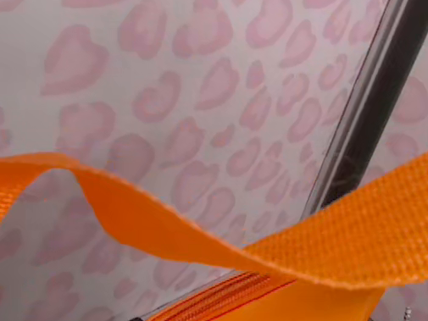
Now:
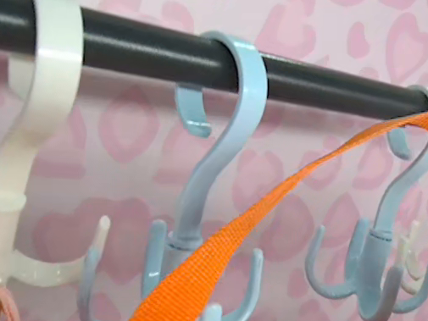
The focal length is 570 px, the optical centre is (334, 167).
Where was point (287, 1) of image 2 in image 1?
out of view
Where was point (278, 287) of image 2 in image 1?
out of view
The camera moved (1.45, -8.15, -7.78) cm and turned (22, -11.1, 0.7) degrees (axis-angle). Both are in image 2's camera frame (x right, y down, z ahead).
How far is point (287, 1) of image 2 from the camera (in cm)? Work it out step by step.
Match in image 1: out of view, so can't triangulate
Depth by eye ~ 52.9 cm
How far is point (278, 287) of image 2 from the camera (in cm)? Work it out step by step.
Match in image 1: out of view, so can't triangulate
Depth by eye ~ 63.1 cm
